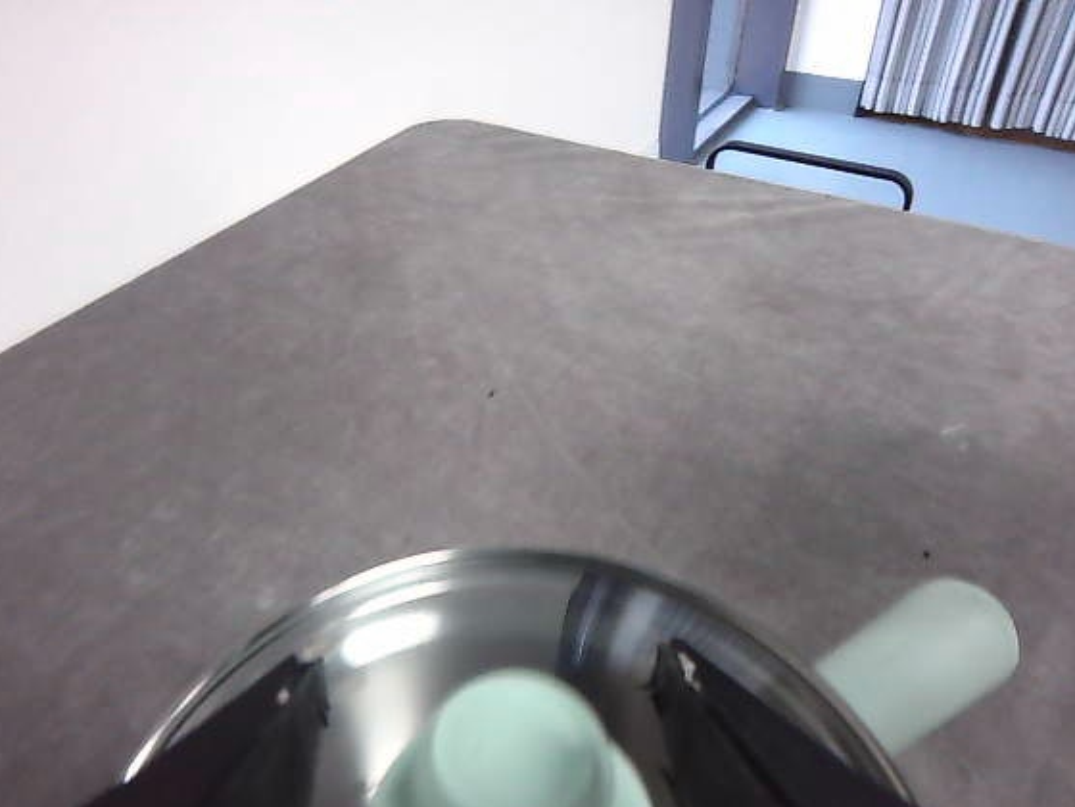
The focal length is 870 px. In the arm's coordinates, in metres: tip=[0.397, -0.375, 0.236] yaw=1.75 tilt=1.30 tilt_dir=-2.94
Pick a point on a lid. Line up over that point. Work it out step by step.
Lid: pixel (507, 771)
Going straight down, the gripper lands at: (499, 702)
Gap right in the picture ≈ 0.001 m
Gap up in the picture ≈ -0.011 m
Picture right, in the arm's axes = (cos(yaw), sin(yaw)) = (cos(1.75), sin(1.75)) = (-0.178, 0.984)
Picture up, in the arm's axes = (-sin(yaw), cos(yaw)) = (-0.984, -0.178)
Move = gap right × picture right + gap up × picture up = 0.001 × (-0.178, 0.984) + (-0.011) × (-0.984, -0.178) = (0.011, 0.003) m
Target = tip + move = (0.397, -0.375) + (0.011, 0.003) = (0.408, -0.372) m
Length of the move = √(0.011² + 0.003²) = 0.011 m
Lined up before moving (within 0.02 m)? 0.011 < 0.02, so yes
